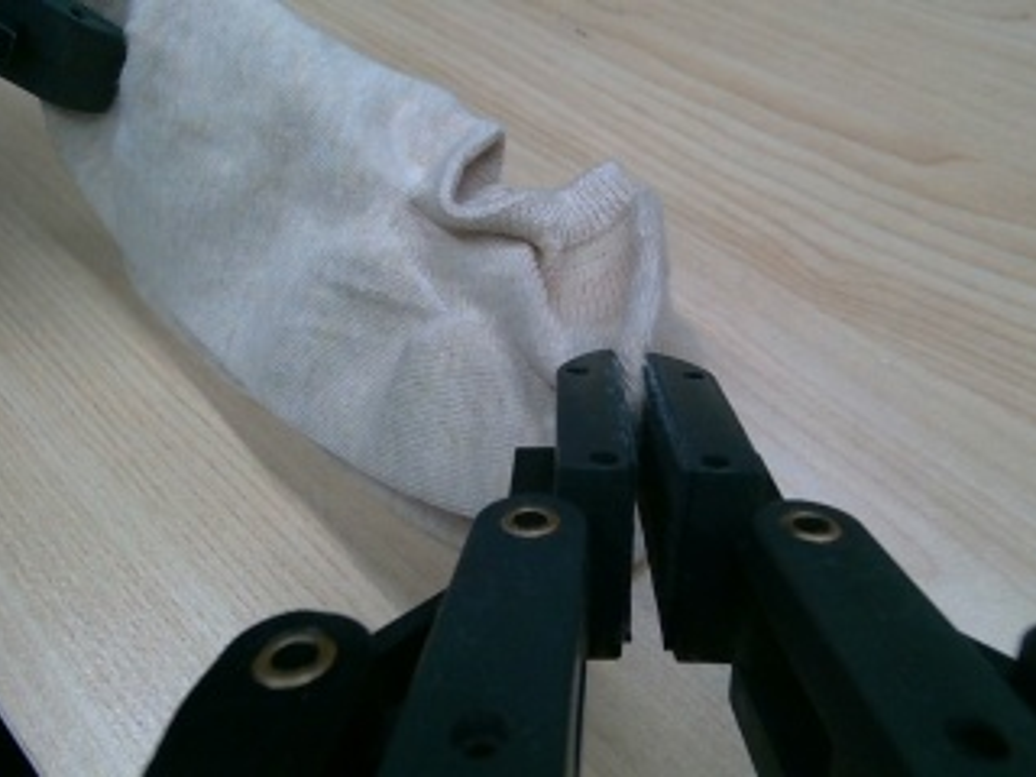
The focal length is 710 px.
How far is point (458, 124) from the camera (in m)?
0.137
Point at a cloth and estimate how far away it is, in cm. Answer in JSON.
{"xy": [390, 286], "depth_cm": 13.6}
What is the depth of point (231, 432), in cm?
16.1
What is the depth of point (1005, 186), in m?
0.206
